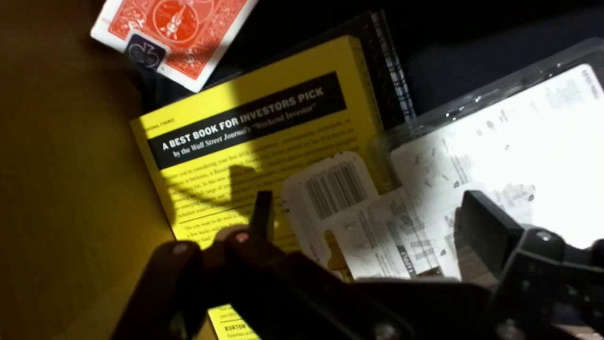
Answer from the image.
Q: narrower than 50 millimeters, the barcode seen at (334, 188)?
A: Yes
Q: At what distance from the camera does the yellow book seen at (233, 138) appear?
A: Its depth is about 195 millimeters.
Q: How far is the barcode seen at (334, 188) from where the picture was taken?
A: 186 millimeters.
